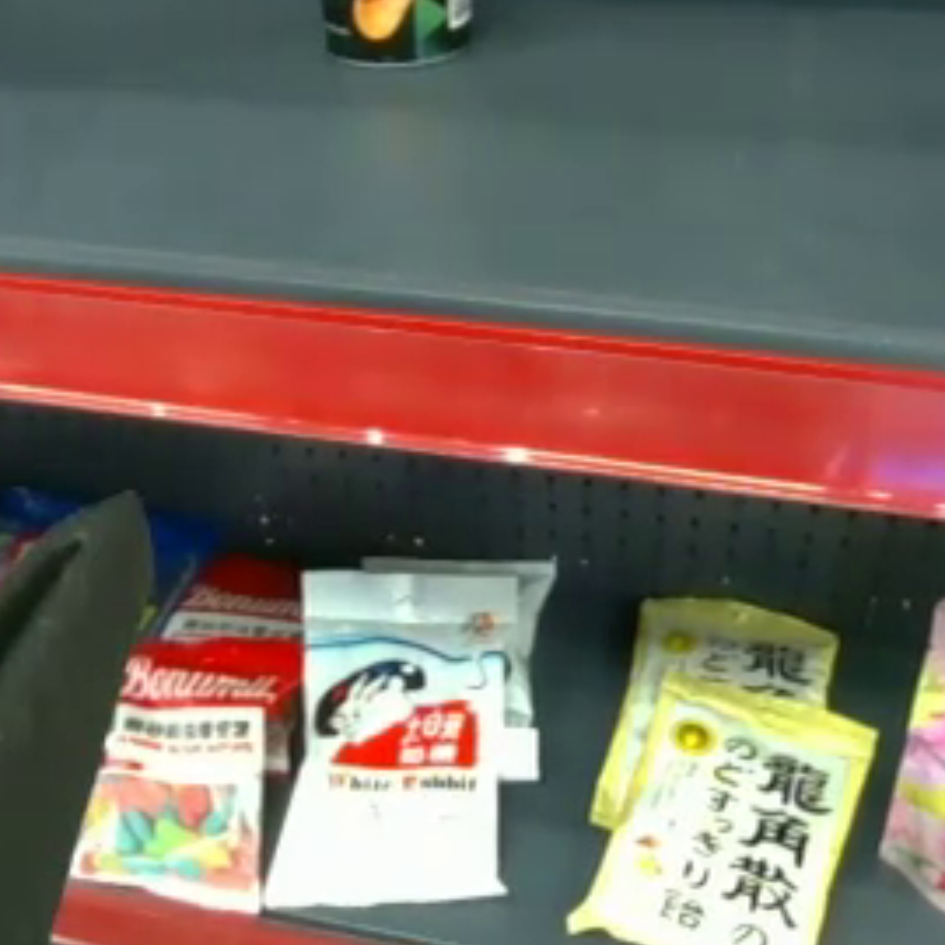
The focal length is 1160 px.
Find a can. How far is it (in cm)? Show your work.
Location: (397, 29)
Endpoints: (323, 3), (470, 3)
Size in the image = 470 − 323 = 147 px
True size ≈ 6.0 cm
Depth = focal length × true size / size in the image = 1160 × 6.0 / 147 = 47.3 cm
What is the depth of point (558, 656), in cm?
79.0
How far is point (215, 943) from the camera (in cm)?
66.7
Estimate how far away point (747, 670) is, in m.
0.763
